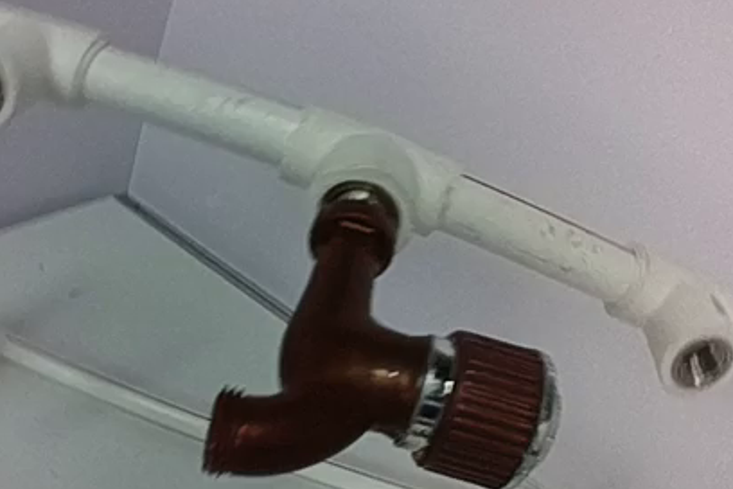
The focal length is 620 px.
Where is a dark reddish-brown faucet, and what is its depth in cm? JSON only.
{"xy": [464, 398], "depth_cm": 13.3}
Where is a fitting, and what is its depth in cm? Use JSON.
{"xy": [690, 324], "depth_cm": 20.2}
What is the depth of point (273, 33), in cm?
72.3
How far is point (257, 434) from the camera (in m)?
0.133
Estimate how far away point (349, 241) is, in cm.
18.7
